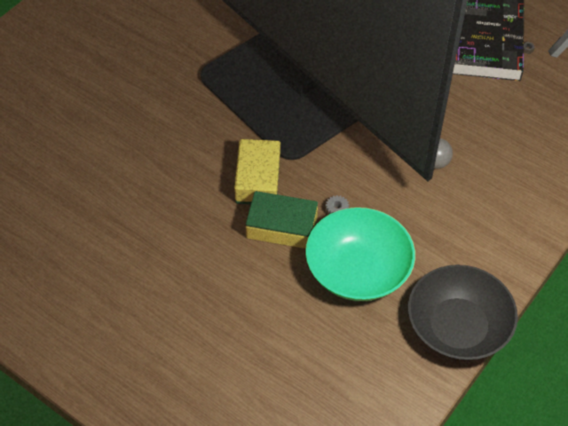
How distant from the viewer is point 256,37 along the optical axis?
1.656 m

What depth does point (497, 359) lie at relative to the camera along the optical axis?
233.8cm

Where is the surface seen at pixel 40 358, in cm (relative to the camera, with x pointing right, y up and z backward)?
(-30.0, -17.9, -135.3)

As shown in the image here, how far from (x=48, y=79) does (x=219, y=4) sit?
293 millimetres

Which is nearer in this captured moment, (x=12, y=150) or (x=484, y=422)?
(x=12, y=150)

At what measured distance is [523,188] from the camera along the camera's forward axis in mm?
1510

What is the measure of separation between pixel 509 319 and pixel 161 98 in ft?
1.957

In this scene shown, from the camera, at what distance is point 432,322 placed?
1.382m

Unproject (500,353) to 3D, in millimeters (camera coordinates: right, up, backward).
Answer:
(464, -301, -2347)

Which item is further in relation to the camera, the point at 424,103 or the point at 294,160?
the point at 294,160

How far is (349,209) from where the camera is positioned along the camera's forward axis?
1.437 meters

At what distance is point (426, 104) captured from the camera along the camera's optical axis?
1.318m

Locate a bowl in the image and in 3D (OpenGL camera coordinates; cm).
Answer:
(360, 254), at (10.1, -5.4, -144.1)

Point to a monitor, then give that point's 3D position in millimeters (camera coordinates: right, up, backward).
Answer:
[350, 61], at (85, 194, -1406)

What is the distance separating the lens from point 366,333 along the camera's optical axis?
4.519 feet

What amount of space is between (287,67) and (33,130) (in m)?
0.373

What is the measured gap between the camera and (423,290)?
4.554 ft

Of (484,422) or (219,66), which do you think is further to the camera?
(484,422)

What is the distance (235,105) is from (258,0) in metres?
0.157
